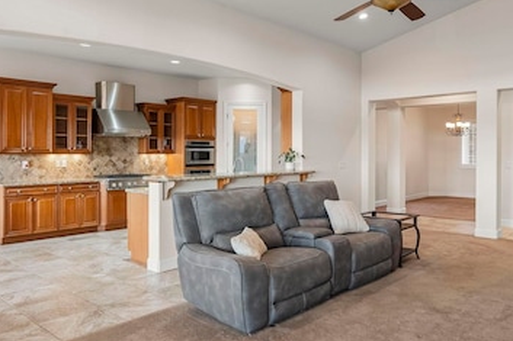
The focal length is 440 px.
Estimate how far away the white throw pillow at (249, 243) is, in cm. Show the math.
Edges: (239, 233), (259, 259)
Real size ≈ 27.7 cm
Size in the image = √((259 - 239)² + (259 - 233)²) = 33 px
Distance = focal length · real size / size in the image = 440 · 27.7 / 33 = 369.3 cm
